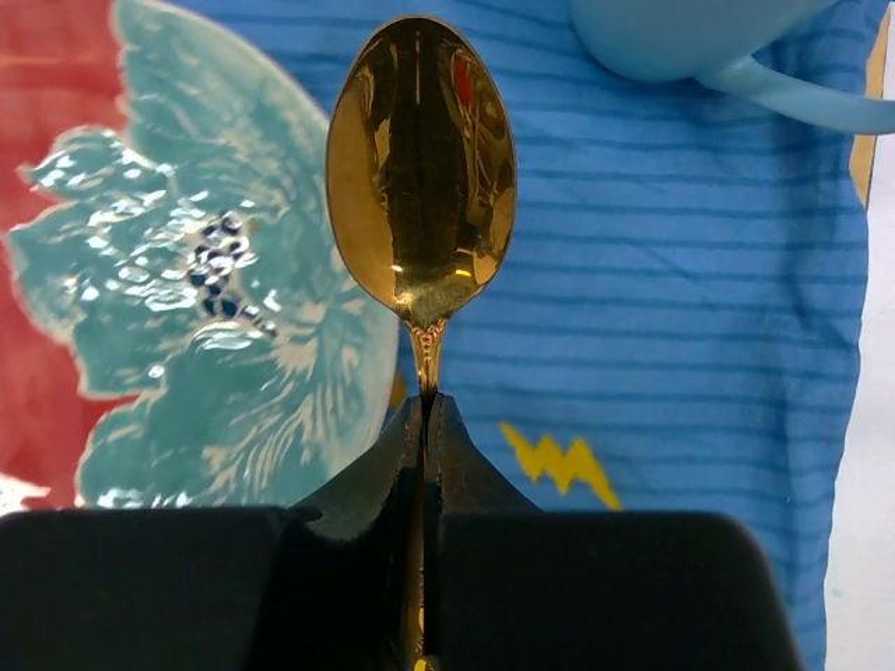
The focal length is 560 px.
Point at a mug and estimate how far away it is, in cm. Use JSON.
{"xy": [671, 34], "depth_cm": 15.2}
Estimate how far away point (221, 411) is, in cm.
19.8
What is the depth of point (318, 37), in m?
0.189
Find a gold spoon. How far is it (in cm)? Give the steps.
Position in the image: (421, 168)
Endpoints: (327, 205), (515, 205)
Size in pixels = 515 − 327 = 188 px
Physical size ≈ 4.3 cm
Depth = focal length × physical size / size in pixels = 560 × 4.3 / 188 = 12.8 cm
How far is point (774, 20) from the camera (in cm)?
13.4
